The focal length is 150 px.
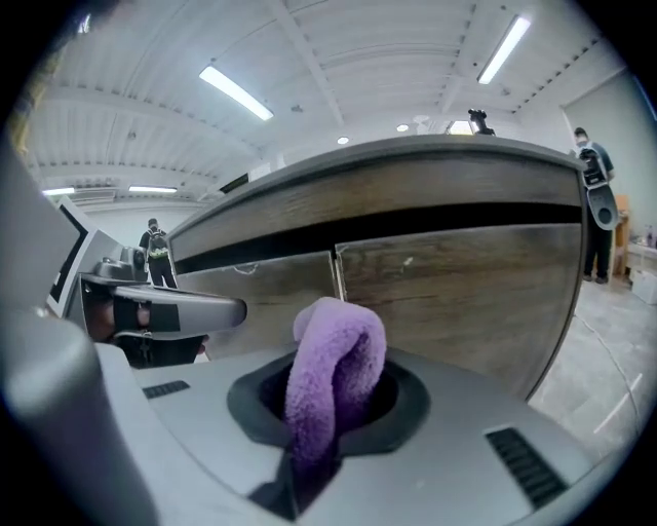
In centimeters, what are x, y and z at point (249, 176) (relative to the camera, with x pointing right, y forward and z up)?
(-200.1, 324.2, 214.2)

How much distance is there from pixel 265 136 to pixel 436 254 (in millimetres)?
3660

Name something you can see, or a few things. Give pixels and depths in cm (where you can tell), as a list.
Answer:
- sink cabinet [452, 276]: 13.3 cm
- purple cloth [334, 376]

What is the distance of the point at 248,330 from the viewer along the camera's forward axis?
8.87 inches

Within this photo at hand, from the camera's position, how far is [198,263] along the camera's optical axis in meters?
0.240

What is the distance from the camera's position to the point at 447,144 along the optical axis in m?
0.101

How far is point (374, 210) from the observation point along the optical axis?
138 millimetres

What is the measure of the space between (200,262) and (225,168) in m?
4.409

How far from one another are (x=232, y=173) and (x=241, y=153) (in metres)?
0.745

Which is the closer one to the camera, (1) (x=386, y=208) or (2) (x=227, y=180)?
(1) (x=386, y=208)

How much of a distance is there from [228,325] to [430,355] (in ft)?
0.729

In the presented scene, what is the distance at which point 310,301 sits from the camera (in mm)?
182

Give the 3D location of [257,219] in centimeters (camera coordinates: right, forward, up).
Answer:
(-9.1, 17.4, 5.4)

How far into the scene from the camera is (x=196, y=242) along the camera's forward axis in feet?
0.719

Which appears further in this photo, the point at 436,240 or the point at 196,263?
the point at 196,263

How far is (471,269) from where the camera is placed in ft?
0.413

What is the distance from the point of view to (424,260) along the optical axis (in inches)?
5.47

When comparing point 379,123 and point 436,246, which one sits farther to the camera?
point 379,123
